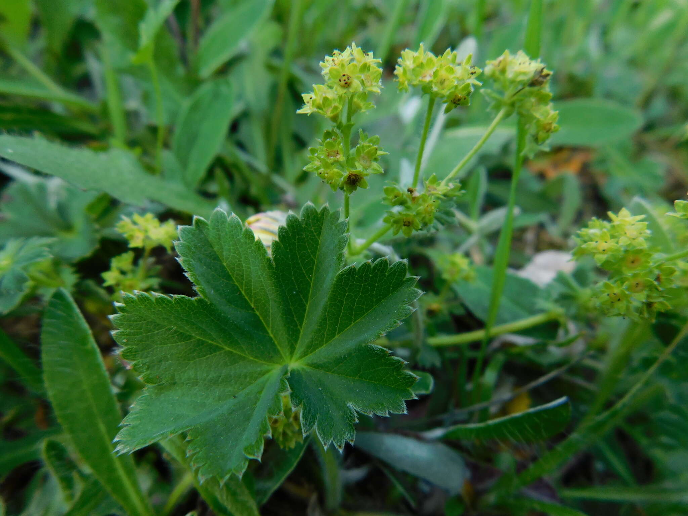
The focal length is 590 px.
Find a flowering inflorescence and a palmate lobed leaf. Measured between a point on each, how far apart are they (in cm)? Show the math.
Flowering inflorescence: pixel (627, 267), depth ≈ 7.8 cm
Palmate lobed leaf: pixel (263, 340), depth ≈ 7.9 cm
Offset in the image plane ≈ 4.9 cm
Depth offset = 7.9 - 7.8 = 0.1 cm
Straight-line distance = √(offset in the image plane² + depth offset²) = √(4.9² + 0.1²) = 4.9 cm
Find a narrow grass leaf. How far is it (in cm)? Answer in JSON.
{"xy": [516, 425], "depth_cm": 8.6}
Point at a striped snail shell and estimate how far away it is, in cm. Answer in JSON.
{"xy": [266, 225], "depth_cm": 9.0}
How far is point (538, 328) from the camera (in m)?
0.106
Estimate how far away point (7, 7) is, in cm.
12.8
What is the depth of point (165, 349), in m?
0.075
